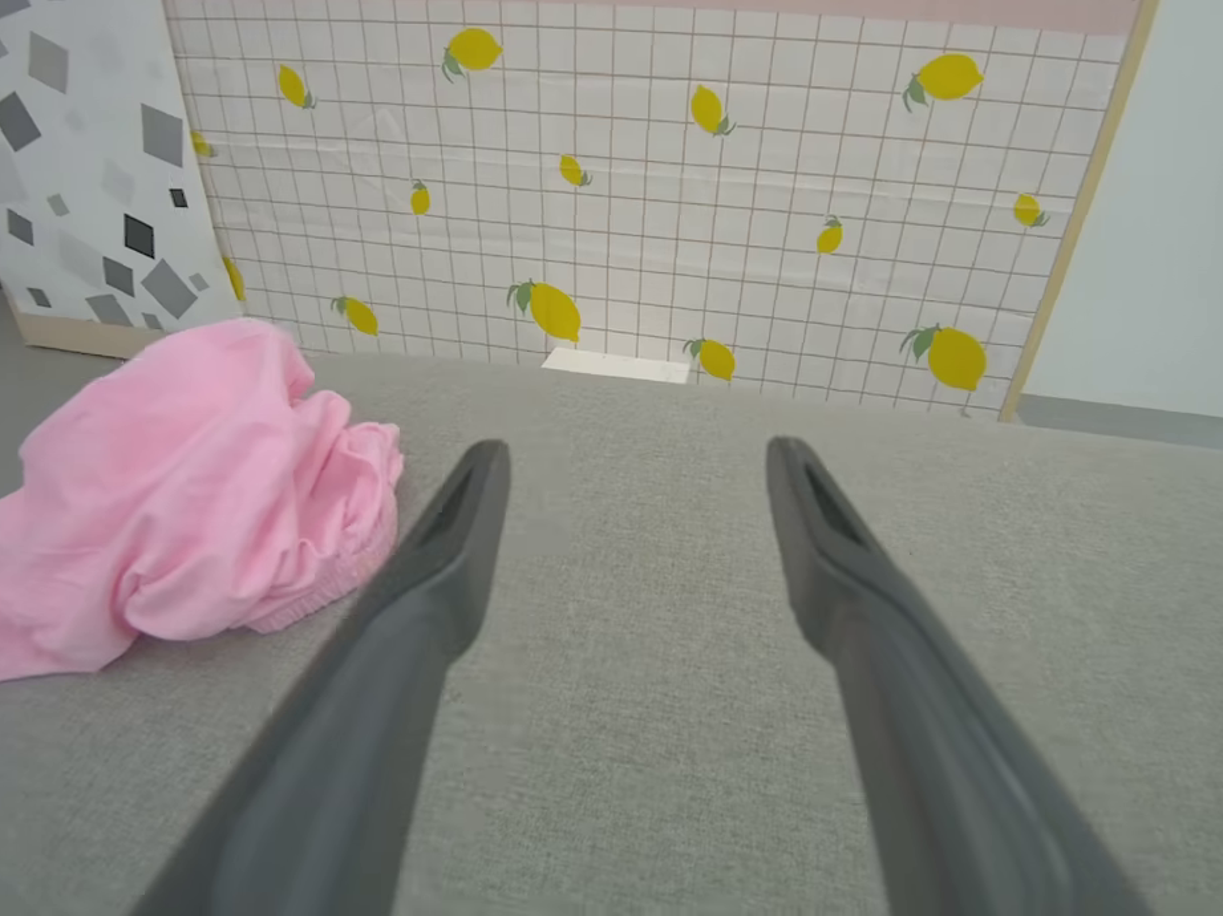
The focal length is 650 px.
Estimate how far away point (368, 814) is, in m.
0.058
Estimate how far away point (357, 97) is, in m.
0.876
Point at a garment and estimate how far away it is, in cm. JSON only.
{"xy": [195, 522], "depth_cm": 22.7}
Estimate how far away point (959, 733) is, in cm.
5.8
